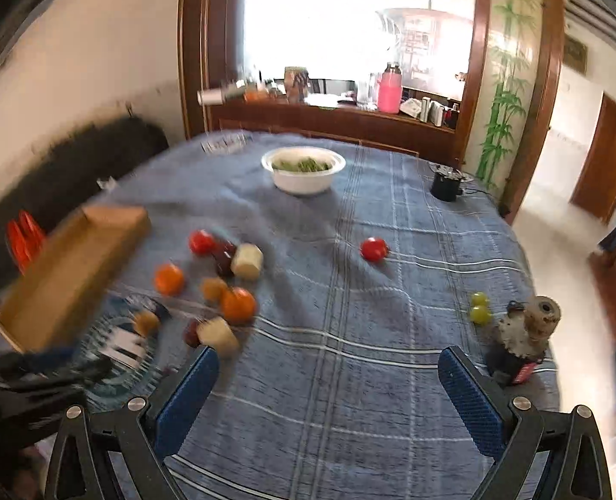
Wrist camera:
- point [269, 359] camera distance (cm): 22.3
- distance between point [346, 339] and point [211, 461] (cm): 17.0
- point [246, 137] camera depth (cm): 72.4
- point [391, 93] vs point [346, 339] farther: point [391, 93]
